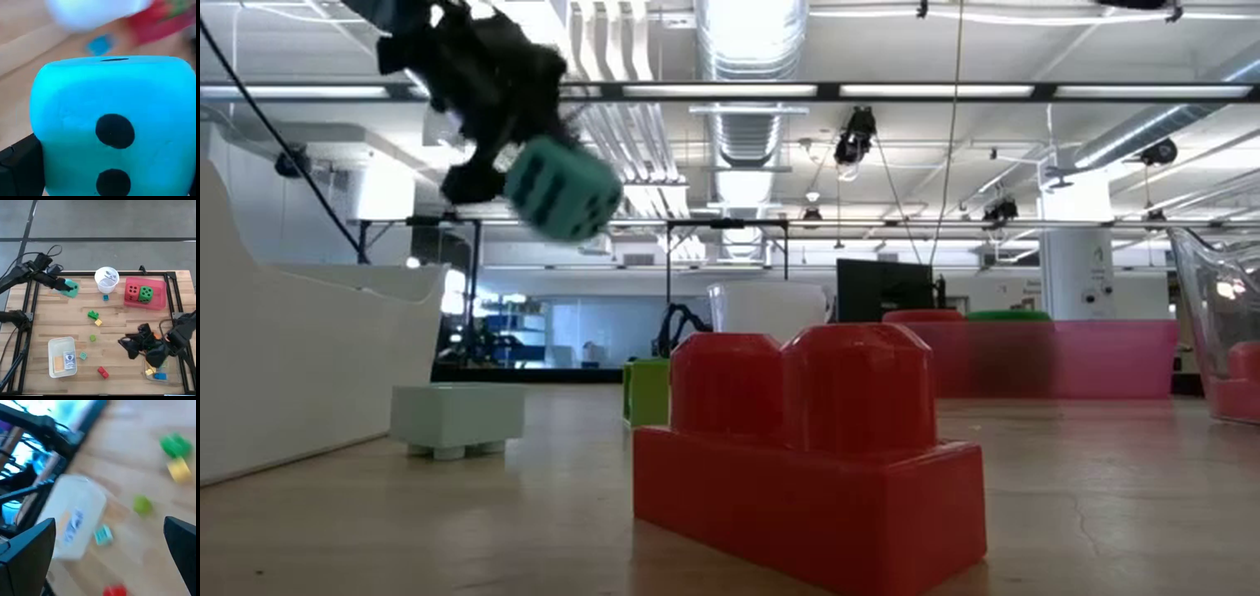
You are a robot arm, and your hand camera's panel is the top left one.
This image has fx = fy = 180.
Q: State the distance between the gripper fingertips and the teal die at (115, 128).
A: Around 4.0 cm.
